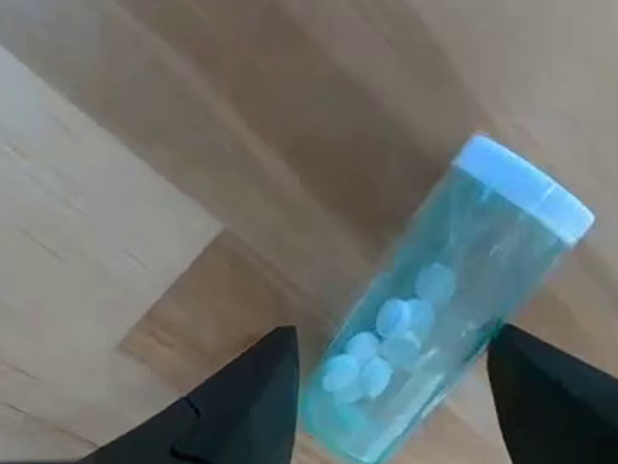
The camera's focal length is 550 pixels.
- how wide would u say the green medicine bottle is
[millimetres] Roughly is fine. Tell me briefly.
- About 24 millimeters across.
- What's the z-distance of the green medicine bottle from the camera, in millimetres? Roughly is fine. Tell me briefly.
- 96 millimeters or so.
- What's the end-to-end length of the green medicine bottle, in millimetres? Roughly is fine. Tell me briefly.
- close to 64 millimeters
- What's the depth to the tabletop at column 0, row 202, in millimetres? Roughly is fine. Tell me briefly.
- About 87 millimeters.
